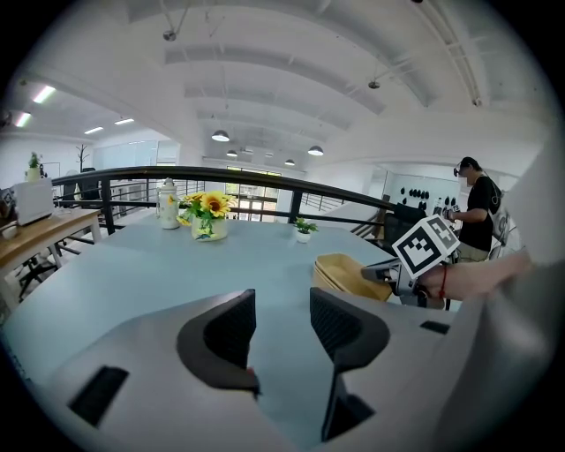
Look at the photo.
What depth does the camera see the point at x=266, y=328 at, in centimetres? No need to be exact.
It's 18 cm away.
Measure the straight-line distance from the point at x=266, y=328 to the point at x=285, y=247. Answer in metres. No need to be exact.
roughly 0.31 m
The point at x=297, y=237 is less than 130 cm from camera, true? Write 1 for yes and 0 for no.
1
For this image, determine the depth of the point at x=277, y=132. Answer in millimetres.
It's roughly 4649 mm from the lens.
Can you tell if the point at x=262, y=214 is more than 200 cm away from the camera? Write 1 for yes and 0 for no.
0
